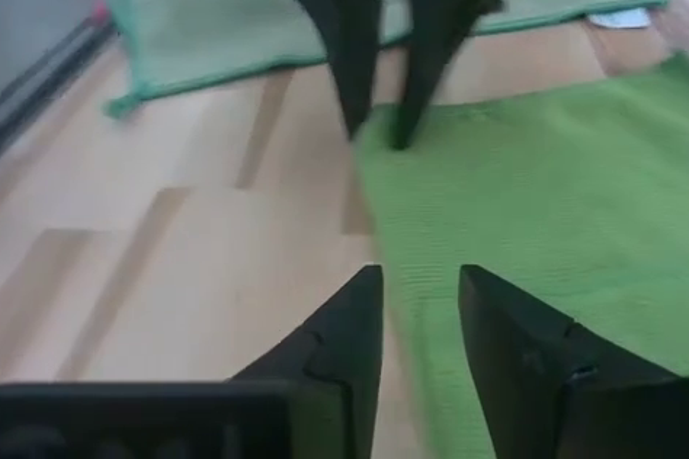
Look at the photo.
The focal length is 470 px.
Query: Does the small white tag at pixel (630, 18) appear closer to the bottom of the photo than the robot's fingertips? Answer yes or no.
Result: no
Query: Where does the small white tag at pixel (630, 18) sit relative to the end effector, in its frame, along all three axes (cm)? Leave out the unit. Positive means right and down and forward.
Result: [15.2, -6.0, 22.7]
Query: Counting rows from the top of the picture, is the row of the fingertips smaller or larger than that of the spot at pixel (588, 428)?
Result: smaller
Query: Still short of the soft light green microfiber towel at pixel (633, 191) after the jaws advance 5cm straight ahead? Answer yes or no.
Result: yes
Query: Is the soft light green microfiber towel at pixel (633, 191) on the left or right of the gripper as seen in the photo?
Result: right
